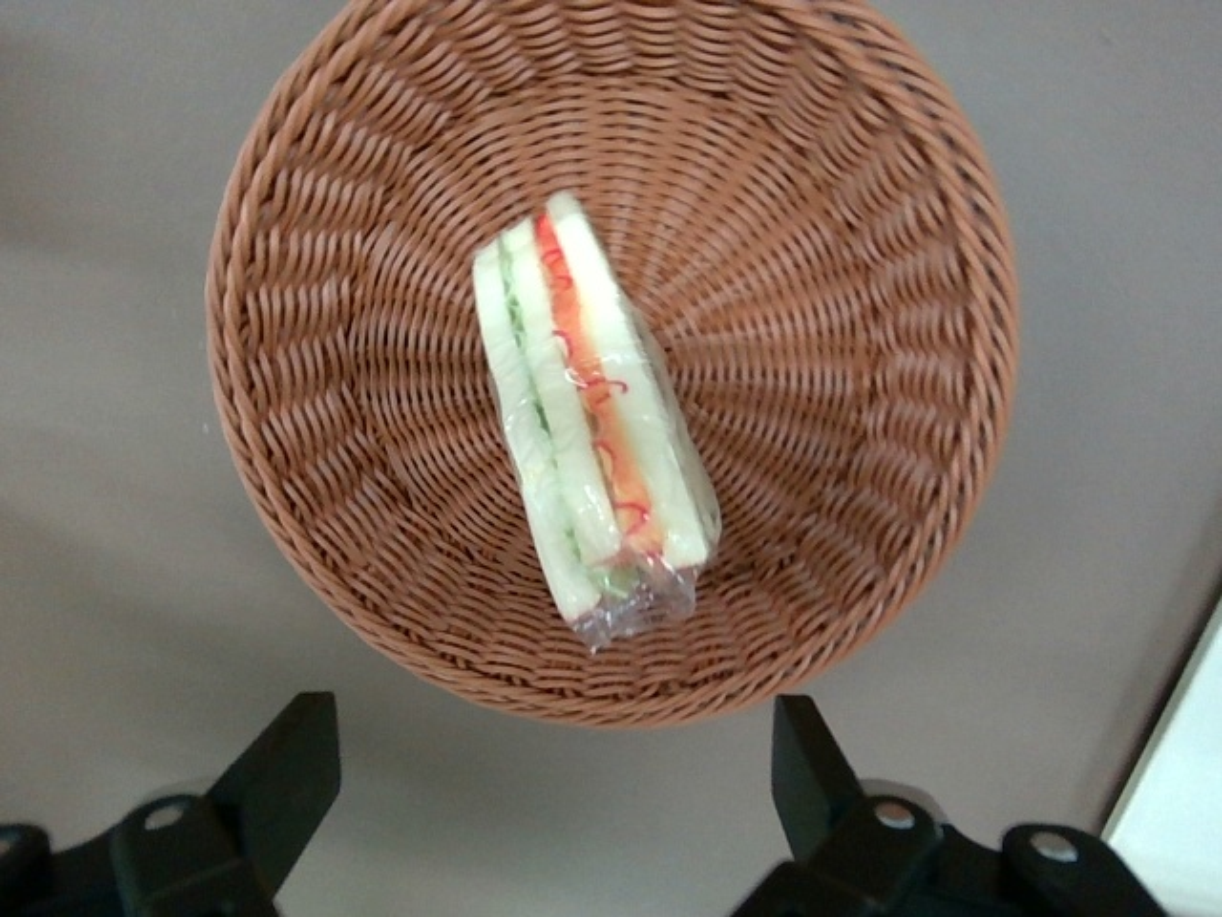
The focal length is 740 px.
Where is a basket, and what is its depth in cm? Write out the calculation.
Pixel: (860, 232)
Edge pixels: (210, 363), (1014, 363)
Size in pixels = 1014 − 210 = 804 px
True size ≈ 29.0 cm
Depth = focal length × true size ÷ size in pixels = 740 × 29.0 ÷ 804 = 26.7 cm
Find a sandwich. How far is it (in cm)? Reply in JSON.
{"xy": [590, 447], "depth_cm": 22.2}
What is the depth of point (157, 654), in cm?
38.2
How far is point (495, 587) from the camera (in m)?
0.338
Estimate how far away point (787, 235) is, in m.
0.285
